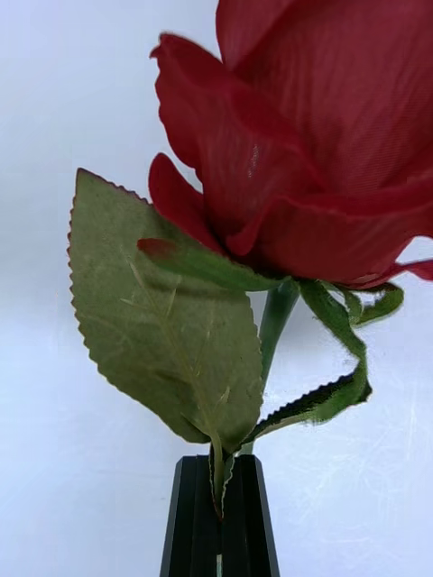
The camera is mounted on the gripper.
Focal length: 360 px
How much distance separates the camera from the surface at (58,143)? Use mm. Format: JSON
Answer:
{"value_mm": 141}
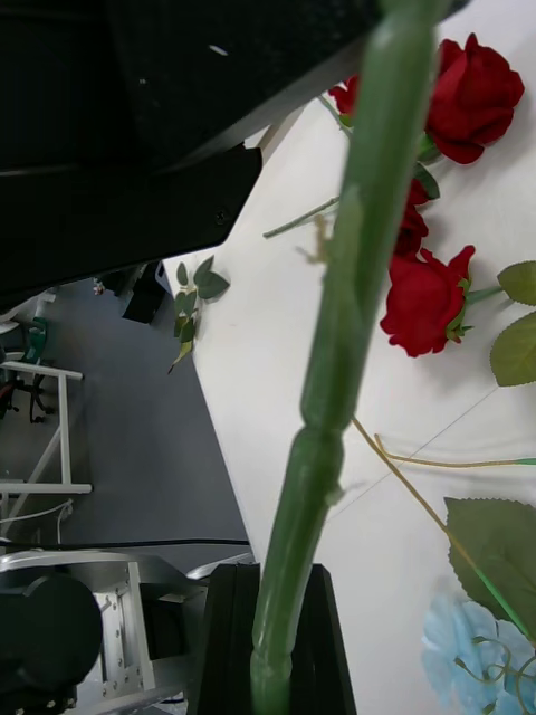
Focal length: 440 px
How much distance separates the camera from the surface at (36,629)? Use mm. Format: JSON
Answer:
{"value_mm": 395}
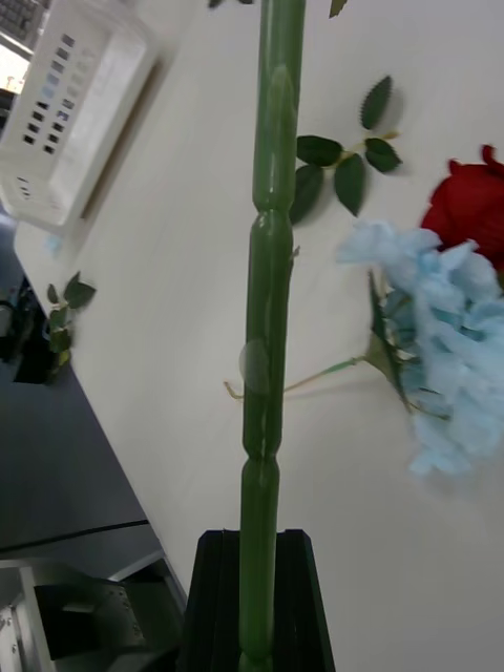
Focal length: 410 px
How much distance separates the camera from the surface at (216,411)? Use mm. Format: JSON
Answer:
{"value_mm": 445}
